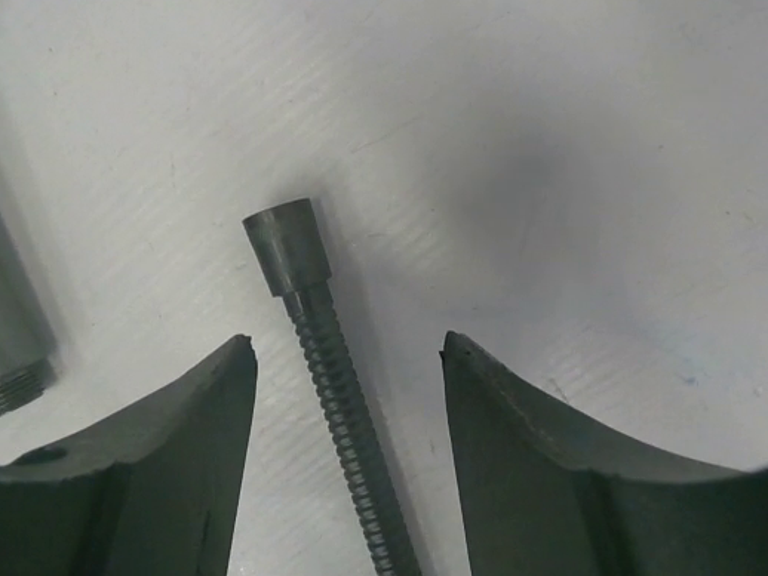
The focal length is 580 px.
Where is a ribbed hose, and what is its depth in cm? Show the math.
Pixel: (312, 310)
Edge pixels: (343, 467), (381, 455)
Apparent size = sqrt((381 - 343)**2 + (467 - 455)**2) = 40 px
Actual size ~ 1.3 cm
Depth = focal length * actual size / apparent size = 580 * 1.3 / 40 = 18.9 cm
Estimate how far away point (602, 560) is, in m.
0.057
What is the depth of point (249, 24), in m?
0.187
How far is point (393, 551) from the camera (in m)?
0.182
